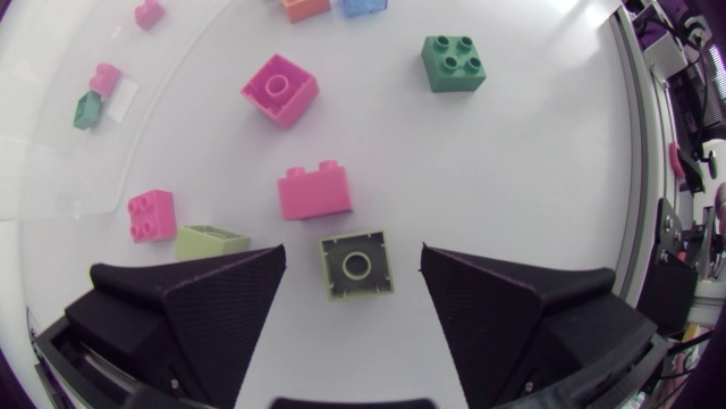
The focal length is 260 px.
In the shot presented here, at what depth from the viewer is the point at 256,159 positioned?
0.481 ft

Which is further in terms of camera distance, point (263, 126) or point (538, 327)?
point (263, 126)

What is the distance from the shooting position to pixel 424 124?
0.14 m

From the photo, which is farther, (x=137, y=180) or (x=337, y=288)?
(x=137, y=180)

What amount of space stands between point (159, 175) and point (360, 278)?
157mm

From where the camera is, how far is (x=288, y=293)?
0.14m

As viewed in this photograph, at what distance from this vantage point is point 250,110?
151mm

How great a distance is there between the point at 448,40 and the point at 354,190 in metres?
0.11

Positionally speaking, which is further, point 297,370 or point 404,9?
point 404,9

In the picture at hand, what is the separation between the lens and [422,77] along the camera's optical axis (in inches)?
5.84

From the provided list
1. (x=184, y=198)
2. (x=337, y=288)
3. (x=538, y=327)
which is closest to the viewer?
(x=538, y=327)

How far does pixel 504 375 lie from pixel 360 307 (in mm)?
98

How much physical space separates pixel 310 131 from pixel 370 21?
9.3 centimetres

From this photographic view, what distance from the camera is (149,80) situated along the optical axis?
16.1 cm

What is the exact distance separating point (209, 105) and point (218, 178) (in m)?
0.06

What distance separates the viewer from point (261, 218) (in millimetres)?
142

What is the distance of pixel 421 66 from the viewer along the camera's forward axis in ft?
0.49

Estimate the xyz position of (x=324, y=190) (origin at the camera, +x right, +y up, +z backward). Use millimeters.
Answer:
(-12, -2, -112)

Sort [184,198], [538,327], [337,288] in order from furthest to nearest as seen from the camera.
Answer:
[184,198] → [337,288] → [538,327]

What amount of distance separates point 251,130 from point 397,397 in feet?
0.65

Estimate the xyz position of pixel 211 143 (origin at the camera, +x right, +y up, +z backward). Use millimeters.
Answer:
(-92, 27, -150)

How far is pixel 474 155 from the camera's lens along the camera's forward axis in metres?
0.14

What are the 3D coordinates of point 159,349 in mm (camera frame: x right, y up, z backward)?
(-39, -33, -33)
